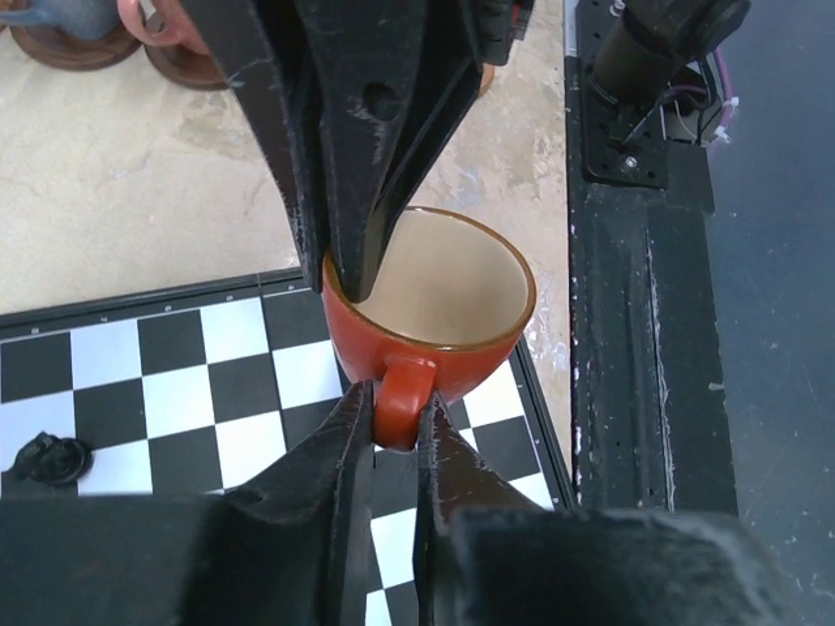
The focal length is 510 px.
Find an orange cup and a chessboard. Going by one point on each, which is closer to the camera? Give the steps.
Orange cup: at (448, 309), depth ≈ 17.4 cm
Chessboard: at (189, 385), depth ≈ 28.9 cm
Compare the depths: 17.4 < 28.9
Answer: orange cup
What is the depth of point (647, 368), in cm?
35.7
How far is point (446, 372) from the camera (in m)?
0.139
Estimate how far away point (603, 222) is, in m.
0.394
